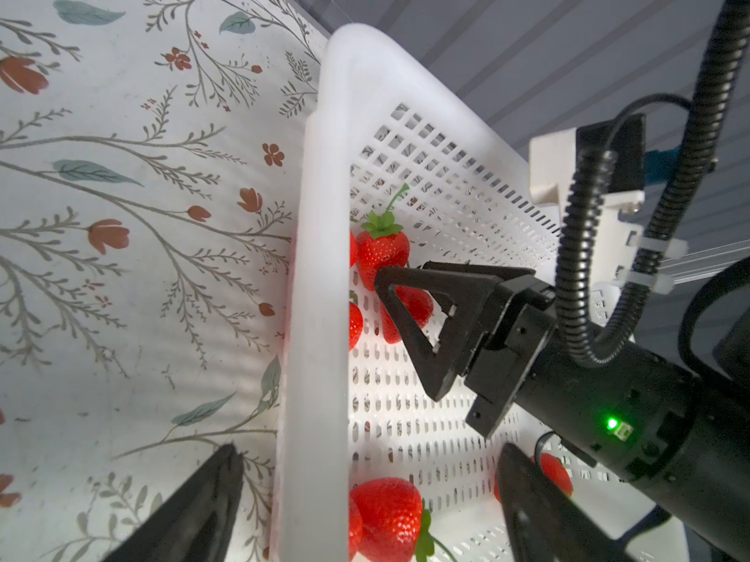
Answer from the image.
How far forward until the jaws are level with the white basket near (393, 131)?
A. 62 millimeters
B. 14 millimeters
C. 29 millimeters
D. 132 millimeters

D

How far ahead of the fingertips is the strawberry near (384, 247), measured along the gripper's pointing direction?
A. 258 millimeters
B. 68 millimeters
C. 132 millimeters

C

Please report the left/right offset of the strawberry near (384, 247) from the gripper.

11 millimeters right

Looking through the wrist camera, do I go up or down to face the white basket head-on?
A. up
B. down

A

